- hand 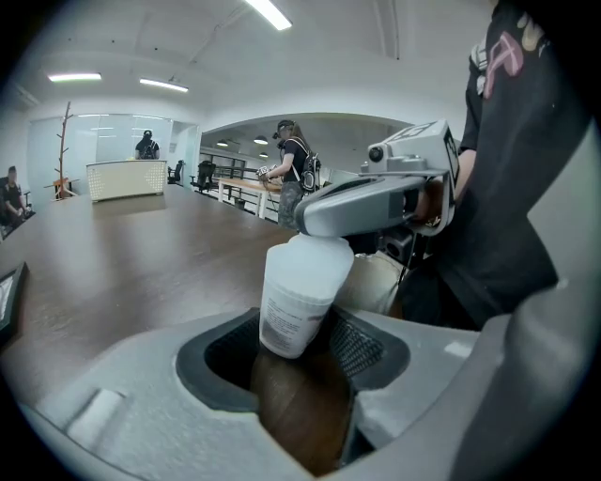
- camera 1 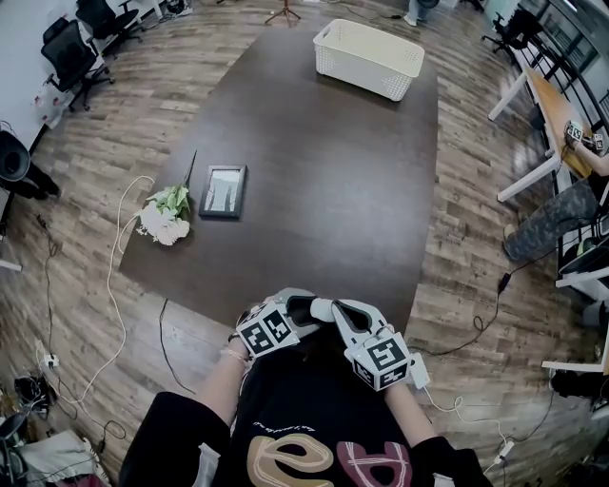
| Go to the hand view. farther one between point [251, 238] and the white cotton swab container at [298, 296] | point [251, 238] |
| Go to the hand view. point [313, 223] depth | 9.5 centimetres |
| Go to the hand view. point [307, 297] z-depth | 8.3 centimetres |
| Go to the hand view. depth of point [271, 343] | 10.3 centimetres |
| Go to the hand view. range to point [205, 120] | 333.3 centimetres |
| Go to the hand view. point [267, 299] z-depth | 9.6 centimetres |
